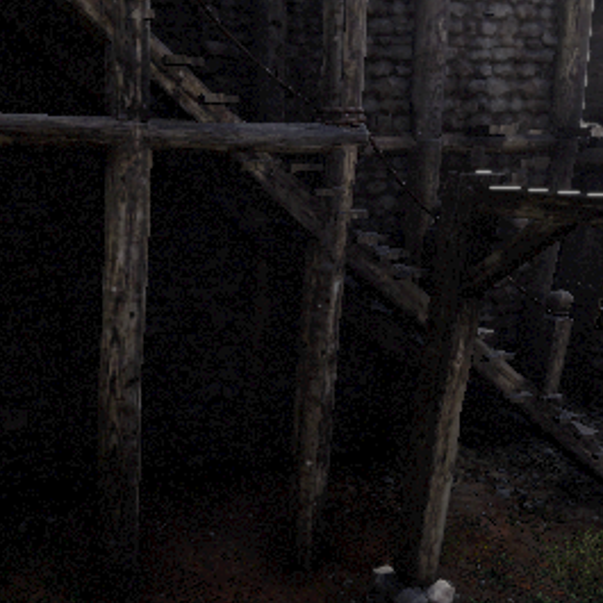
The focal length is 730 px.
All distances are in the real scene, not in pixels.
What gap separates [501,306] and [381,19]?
4.81 metres

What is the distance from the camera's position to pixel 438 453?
6478 millimetres

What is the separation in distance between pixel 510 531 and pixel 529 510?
2.02 ft

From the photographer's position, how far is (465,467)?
12.2m

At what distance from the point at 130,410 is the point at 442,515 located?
10.4 ft

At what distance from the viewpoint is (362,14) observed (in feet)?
26.5

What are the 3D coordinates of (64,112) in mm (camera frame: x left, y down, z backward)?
(2857, -2223, -8738)

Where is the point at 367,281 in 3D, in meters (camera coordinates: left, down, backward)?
(-0.65, -0.16, -8.70)

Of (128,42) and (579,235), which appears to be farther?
(579,235)

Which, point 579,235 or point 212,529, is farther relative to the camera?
point 579,235

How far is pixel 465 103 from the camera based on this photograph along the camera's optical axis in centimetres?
1164

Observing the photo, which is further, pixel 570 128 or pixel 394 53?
pixel 570 128

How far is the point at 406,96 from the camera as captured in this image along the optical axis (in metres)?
11.2

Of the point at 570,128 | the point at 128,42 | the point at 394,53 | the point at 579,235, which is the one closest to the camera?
the point at 128,42

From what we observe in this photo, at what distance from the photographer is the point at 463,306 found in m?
6.25

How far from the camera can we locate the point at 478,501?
445 inches

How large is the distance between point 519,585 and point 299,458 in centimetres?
321

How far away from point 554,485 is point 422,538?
6155mm

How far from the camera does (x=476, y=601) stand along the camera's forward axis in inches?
345

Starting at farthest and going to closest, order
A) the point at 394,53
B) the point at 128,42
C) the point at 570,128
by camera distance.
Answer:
1. the point at 570,128
2. the point at 394,53
3. the point at 128,42

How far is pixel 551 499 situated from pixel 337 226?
19.7 ft

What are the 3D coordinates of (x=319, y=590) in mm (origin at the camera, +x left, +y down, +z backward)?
(-210, 3480, -8571)

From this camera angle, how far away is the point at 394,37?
10.9 metres
